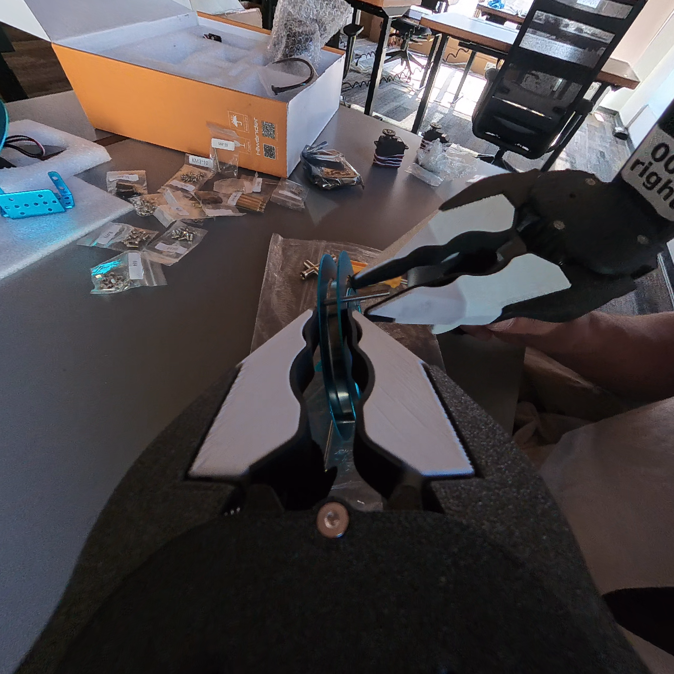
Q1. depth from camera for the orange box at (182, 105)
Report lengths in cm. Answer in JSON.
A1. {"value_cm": 35.0}

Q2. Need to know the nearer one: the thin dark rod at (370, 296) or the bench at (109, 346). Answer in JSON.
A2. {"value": "thin dark rod"}

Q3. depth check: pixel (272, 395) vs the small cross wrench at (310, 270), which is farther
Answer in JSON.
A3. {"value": "small cross wrench at (310, 270)"}

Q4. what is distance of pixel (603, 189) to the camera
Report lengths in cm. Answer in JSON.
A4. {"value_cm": 16.0}

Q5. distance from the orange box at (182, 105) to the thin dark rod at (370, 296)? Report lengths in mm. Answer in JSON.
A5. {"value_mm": 398}

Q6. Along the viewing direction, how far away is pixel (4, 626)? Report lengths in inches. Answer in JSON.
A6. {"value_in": 5.4}

